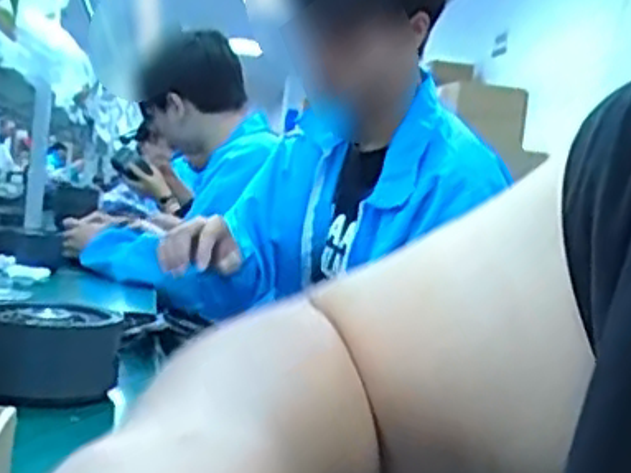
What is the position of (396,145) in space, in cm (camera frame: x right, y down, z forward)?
(11.0, -12.4, 126.4)

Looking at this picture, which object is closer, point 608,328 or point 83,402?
point 608,328

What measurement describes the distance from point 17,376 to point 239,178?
3.285ft

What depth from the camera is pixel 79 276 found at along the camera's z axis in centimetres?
178.0

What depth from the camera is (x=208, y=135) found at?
2092 millimetres

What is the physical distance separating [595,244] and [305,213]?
4.000 feet

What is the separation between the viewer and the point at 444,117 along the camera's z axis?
128.7cm

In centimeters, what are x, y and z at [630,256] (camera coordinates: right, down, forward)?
(8.5, 0.5, 25.3)

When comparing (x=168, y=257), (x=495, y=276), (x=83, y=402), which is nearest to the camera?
(x=495, y=276)

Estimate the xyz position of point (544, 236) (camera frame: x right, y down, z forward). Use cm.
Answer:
(7.8, 0.0, 31.8)

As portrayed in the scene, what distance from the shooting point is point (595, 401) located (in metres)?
0.245

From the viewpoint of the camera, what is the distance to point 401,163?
4.152 feet

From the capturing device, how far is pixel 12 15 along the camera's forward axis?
198.9 centimetres

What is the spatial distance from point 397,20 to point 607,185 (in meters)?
0.993

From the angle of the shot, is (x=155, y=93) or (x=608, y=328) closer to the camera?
(x=608, y=328)

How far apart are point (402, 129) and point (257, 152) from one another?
0.610 metres

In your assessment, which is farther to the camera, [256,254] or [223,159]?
[223,159]

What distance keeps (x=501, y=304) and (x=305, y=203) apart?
1.172 metres

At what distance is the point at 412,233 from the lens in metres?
1.218

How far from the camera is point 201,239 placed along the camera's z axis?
3.732 feet

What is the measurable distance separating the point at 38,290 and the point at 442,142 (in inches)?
31.78

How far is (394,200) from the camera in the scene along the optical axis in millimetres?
1260

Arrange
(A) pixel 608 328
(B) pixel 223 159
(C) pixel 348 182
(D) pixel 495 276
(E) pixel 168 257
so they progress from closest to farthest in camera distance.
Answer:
(A) pixel 608 328, (D) pixel 495 276, (E) pixel 168 257, (C) pixel 348 182, (B) pixel 223 159
